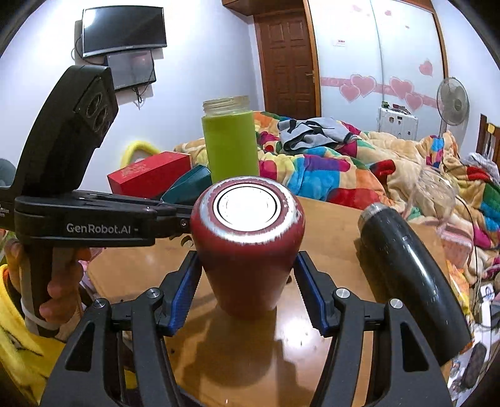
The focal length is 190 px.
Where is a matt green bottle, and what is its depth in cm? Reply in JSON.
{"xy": [231, 147], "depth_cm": 20.4}
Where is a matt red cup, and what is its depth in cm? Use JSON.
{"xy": [247, 250], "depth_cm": 8.0}
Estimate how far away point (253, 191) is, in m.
0.104
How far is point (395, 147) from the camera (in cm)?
71.2
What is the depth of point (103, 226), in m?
0.069
